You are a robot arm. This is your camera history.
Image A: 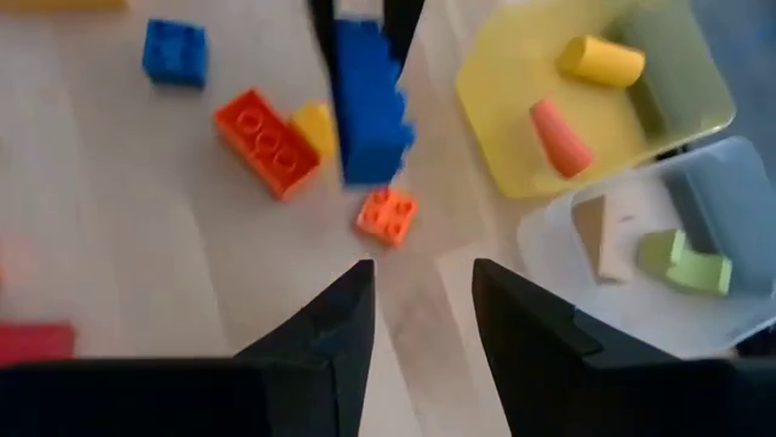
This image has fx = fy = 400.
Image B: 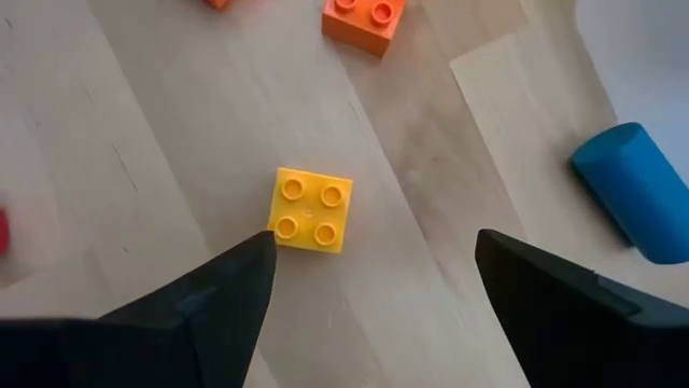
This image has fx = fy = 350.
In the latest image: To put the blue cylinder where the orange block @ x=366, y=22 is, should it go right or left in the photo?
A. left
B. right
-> A
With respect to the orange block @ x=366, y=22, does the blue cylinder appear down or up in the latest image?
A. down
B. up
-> A
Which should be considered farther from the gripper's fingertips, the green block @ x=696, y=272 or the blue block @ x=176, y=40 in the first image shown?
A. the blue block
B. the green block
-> B
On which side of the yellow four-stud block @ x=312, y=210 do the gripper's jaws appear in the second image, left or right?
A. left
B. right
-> B
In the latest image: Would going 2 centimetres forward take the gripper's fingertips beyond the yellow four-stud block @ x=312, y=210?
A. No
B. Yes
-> A
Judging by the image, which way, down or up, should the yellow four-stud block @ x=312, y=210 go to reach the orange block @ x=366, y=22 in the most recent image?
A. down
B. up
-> B
